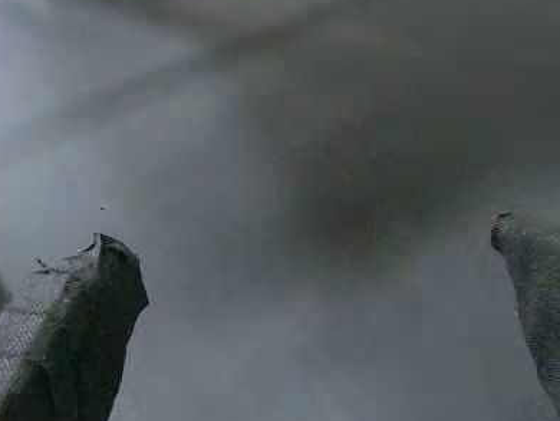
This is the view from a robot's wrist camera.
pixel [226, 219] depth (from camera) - 0.261 m.
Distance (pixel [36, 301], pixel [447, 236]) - 0.180 m.
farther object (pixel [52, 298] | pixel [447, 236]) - Pixel [447, 236].
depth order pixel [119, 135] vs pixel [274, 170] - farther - Pixel [119, 135].
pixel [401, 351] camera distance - 0.194 m.
